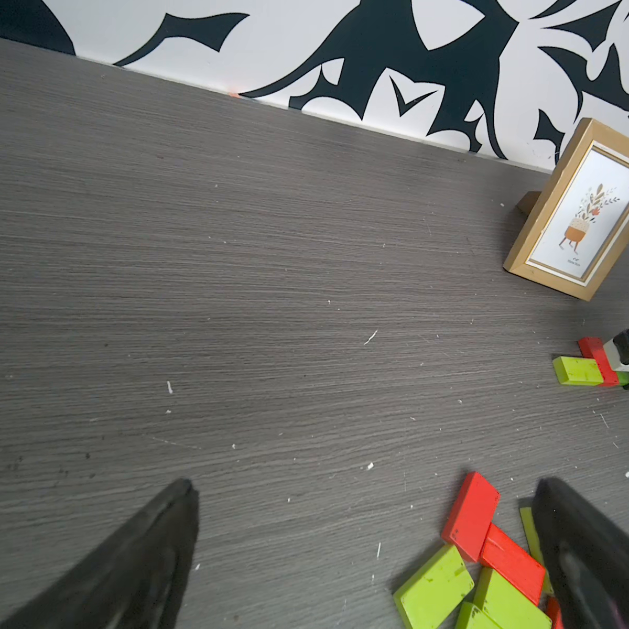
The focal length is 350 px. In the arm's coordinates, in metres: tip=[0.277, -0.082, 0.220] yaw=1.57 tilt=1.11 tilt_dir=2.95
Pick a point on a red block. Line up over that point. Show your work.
Red block: at (474, 507)
Going straight down, the gripper lands at: (263, 539)
Offset right in the picture ≈ 0.175 m
Offset up in the picture ≈ 0.022 m
Picture right, in the arm's axes = (cos(yaw), sin(yaw)) = (cos(1.57), sin(1.57)) = (0.001, 1.000)
Picture up, in the arm's axes = (-sin(yaw), cos(yaw)) = (-1.000, 0.001)
Move = offset right × picture right + offset up × picture up = 0.175 × (0.001, 1.000) + 0.022 × (-1.000, 0.001) = (-0.022, 0.175) m
New position = tip + move = (0.277, -0.082) + (-0.022, 0.175) = (0.255, 0.093) m
Distance to move = √((-0.022)² + 0.175²) = 0.176 m
Lined up to begin with (within 0.02 m)? 0.176 ≥ 0.02, so no
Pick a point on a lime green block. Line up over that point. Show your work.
Lime green block: at (440, 584)
Going straight down, the gripper lands at: (263, 539)
Offset right in the picture ≈ 0.135 m
Offset up in the picture ≈ -0.027 m
Picture right, in the arm's axes = (cos(yaw), sin(yaw)) = (cos(1.57), sin(1.57)) = (0.001, 1.000)
Picture up, in the arm's axes = (-sin(yaw), cos(yaw)) = (-1.000, 0.001)
Move = offset right × picture right + offset up × picture up = 0.135 × (0.001, 1.000) + (-0.027) × (-1.000, 0.001) = (0.027, 0.135) m
New position = tip + move = (0.277, -0.082) + (0.027, 0.135) = (0.304, 0.053) m
Distance to move = √(0.027² + 0.135²) = 0.138 m
Lined up to begin with (within 0.02 m)? 0.138 ≥ 0.02, so no
